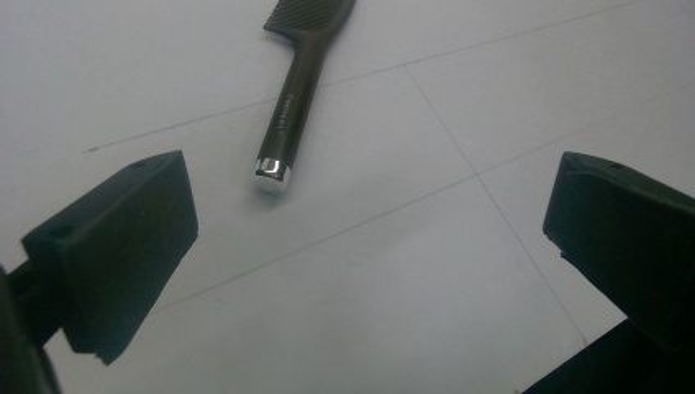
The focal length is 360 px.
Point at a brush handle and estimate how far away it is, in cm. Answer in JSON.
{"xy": [274, 164], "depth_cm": 17.6}
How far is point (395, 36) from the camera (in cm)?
25.7
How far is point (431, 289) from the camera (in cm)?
18.5
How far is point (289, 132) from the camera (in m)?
0.186
